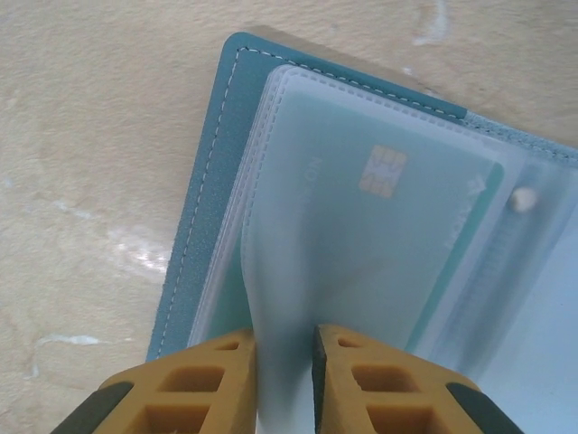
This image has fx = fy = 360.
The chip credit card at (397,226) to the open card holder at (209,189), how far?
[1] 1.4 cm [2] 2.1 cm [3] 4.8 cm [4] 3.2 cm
[3]
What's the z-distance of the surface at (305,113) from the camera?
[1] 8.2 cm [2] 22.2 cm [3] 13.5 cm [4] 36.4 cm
[1]
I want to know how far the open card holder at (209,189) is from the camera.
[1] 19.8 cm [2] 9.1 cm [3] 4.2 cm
[2]
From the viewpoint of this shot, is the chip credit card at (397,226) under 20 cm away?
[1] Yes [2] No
[1]
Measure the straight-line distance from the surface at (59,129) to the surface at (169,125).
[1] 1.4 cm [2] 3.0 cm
[2]
